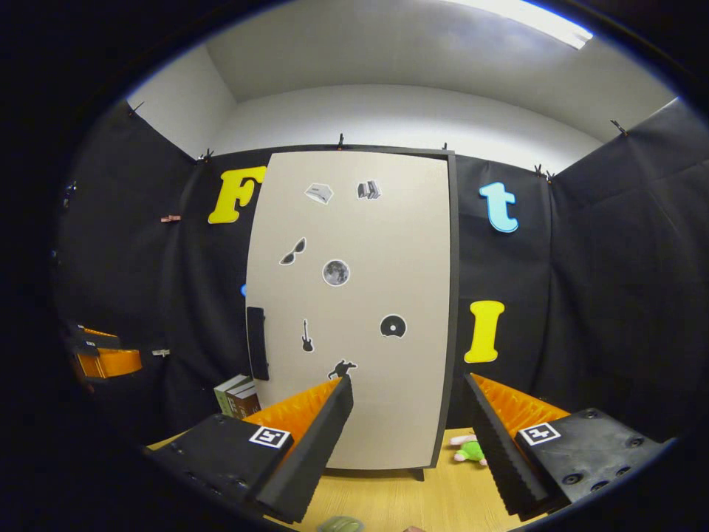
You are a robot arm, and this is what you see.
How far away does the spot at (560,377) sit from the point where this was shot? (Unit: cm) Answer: 62
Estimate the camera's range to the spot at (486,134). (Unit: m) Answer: 1.02
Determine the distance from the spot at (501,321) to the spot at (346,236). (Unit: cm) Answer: 85
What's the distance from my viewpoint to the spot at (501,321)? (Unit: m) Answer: 0.85
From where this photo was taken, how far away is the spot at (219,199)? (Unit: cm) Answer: 78
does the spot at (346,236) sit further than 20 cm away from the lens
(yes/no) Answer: yes
